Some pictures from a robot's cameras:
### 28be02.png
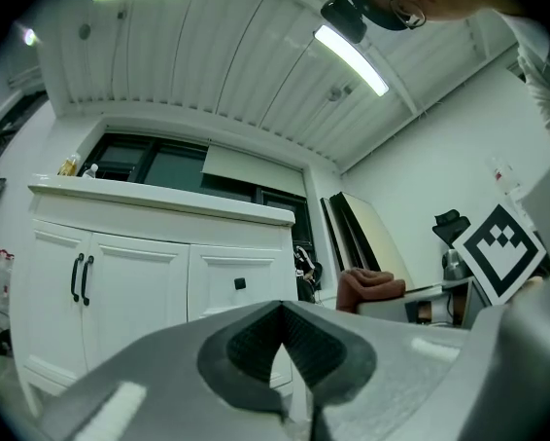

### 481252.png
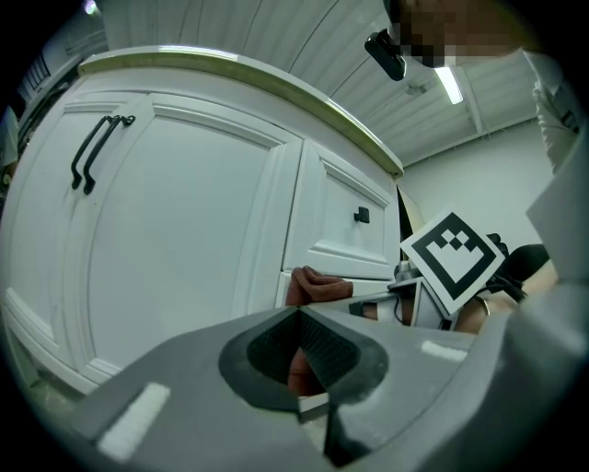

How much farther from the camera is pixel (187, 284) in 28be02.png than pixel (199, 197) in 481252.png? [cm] 18.7 centimetres
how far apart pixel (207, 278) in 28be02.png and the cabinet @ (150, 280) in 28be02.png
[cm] 15.3 centimetres
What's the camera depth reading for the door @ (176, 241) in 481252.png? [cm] 12.6 centimetres
